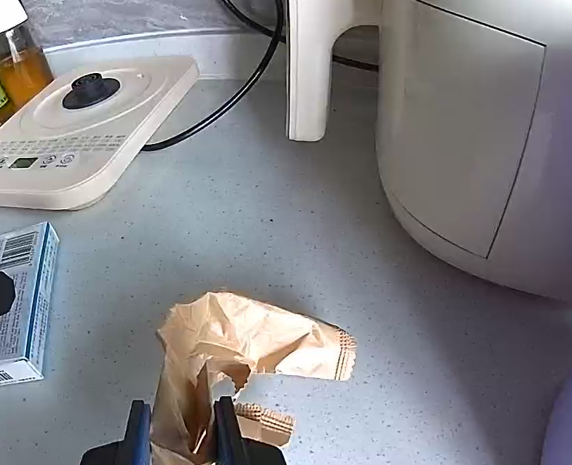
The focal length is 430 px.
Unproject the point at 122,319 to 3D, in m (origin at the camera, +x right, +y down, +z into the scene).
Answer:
(-0.085, 0.045, 0.211)

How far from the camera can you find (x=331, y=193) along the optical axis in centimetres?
27.8

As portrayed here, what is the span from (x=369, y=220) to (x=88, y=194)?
7.04 inches

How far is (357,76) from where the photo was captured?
1.244ft

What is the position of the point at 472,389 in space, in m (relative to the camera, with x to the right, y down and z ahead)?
(0.091, 0.067, 0.180)

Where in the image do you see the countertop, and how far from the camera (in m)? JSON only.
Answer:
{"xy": [317, 239], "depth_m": 0.249}

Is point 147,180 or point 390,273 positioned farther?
point 147,180

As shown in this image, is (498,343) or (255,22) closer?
(498,343)

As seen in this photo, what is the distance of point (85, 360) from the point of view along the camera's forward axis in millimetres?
193

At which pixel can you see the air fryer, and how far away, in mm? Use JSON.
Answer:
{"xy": [494, 63], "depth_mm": 144}

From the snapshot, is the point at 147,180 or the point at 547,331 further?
the point at 147,180

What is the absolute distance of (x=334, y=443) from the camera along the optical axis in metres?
0.164

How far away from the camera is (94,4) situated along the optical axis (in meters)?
0.390

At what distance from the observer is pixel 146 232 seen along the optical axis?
0.852 feet

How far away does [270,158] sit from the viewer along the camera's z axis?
310 millimetres

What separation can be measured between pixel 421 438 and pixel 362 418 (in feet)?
0.093

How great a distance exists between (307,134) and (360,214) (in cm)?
6.3

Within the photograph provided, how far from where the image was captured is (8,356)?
0.556 ft

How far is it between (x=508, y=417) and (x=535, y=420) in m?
0.016
